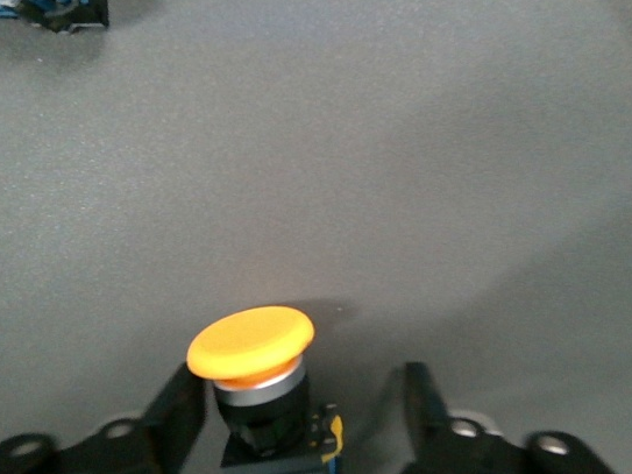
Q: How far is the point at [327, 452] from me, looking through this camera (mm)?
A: 135mm.
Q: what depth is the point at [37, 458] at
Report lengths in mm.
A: 102mm.
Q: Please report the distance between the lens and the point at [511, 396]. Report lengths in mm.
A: 161mm.
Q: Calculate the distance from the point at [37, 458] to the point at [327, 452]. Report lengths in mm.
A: 75mm.
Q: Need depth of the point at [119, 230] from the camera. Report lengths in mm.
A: 156mm.
